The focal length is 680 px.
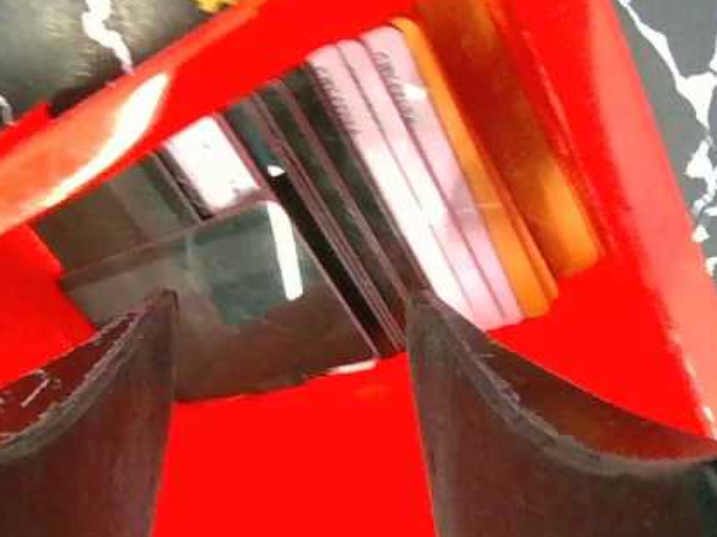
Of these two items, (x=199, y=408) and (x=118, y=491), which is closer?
(x=118, y=491)

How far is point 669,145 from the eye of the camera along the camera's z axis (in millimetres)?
175

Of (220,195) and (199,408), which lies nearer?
(220,195)

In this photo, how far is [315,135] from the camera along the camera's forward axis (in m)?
0.16

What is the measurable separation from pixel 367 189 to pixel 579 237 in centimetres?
5.7

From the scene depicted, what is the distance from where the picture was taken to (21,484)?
0.215 ft

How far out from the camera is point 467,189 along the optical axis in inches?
6.66

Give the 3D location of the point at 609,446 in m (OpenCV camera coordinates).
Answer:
(0.025, 0.017, 0.070)

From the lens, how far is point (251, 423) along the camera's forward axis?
0.20 m

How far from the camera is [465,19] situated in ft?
0.49

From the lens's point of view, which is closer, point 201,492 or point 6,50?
point 6,50

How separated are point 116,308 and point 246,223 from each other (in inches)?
1.98

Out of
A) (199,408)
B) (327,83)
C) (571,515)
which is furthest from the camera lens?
(199,408)

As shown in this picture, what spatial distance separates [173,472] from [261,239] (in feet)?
0.25

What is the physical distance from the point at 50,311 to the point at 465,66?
13.2 cm

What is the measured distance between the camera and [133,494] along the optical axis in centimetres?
11.0

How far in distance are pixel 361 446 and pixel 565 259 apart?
0.07m

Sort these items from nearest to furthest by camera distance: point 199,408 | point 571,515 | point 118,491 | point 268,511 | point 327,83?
1. point 571,515
2. point 118,491
3. point 327,83
4. point 268,511
5. point 199,408

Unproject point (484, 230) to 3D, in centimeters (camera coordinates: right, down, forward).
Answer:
(3.2, -1.0, 17.5)

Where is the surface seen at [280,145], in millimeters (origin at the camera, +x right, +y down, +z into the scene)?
(-19, -30, 164)

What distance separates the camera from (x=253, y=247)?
0.586 ft

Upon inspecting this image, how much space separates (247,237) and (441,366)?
76 millimetres

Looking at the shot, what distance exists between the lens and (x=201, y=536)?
17.6 centimetres
